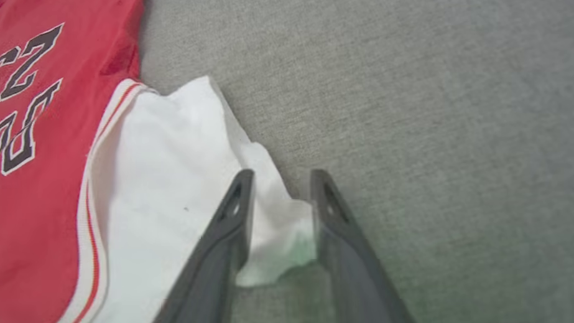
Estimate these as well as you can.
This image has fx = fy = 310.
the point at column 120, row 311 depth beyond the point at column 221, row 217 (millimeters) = 36
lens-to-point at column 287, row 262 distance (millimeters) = 118
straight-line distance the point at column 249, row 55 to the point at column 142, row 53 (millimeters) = 81
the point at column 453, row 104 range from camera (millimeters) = 126
